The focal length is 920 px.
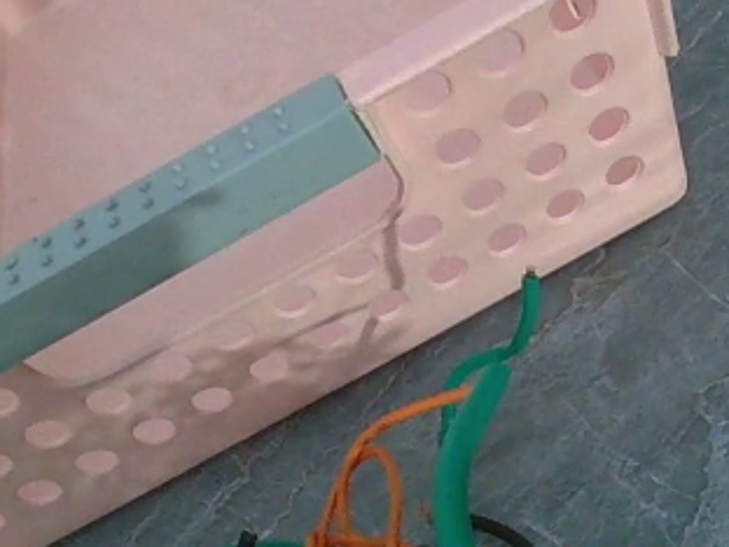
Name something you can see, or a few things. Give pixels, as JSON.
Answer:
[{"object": "green cable", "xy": [456, 485]}]

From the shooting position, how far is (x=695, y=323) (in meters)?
0.190

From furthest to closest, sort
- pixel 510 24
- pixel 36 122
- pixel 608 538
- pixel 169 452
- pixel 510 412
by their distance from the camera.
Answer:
pixel 36 122
pixel 169 452
pixel 510 412
pixel 608 538
pixel 510 24

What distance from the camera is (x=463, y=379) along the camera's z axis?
20.7cm

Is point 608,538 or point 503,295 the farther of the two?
point 503,295

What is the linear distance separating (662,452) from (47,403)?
0.125m

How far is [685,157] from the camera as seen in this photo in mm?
216

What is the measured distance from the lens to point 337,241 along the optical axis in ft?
0.603

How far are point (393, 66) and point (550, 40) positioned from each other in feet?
0.102

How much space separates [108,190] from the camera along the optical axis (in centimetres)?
31.3

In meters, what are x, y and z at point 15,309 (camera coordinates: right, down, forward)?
(-0.056, 0.006, 0.157)

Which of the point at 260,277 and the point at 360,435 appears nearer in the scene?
the point at 260,277

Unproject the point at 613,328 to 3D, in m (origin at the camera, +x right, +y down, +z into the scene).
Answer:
(0.055, 0.012, 0.198)

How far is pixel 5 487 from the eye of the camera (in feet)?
0.685

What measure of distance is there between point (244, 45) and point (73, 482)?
0.563ft

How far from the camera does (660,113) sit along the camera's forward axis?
18.3 centimetres

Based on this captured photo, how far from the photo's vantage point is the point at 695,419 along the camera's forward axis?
177mm

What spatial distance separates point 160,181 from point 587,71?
0.261ft
